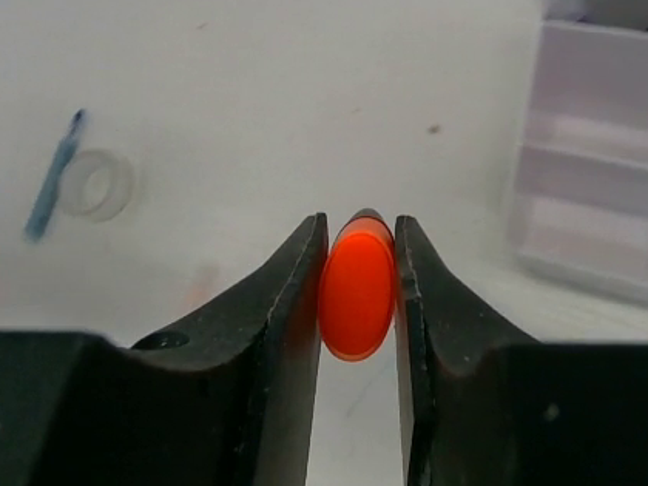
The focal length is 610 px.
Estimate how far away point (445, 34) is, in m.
0.407
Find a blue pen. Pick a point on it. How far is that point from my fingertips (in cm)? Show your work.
Where the fingertips would meet: pixel (362, 232), depth ≈ 14.9 cm
Blue pen: pixel (67, 148), depth ≈ 46.7 cm
Forward = object depth - fingertip depth = 46.7 - 14.9 = 31.8 cm
Right of the fingertips ≈ -24.3 cm
Down from the fingertips ≈ -2.9 cm
Total distance = √(forward² + right² + down²) = √(31.8² + (-24.3)² + (-2.9)²) = 40.1 cm
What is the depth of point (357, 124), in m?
0.408
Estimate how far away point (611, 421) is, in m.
0.032
